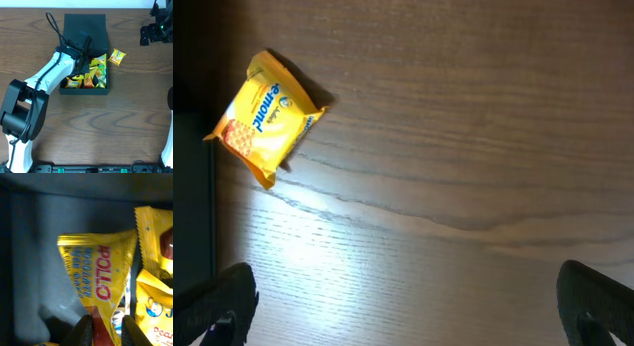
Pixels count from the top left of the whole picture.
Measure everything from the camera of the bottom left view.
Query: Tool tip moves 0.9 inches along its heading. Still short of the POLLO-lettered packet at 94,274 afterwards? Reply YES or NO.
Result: NO
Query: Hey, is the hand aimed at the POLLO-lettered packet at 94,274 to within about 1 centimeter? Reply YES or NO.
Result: NO
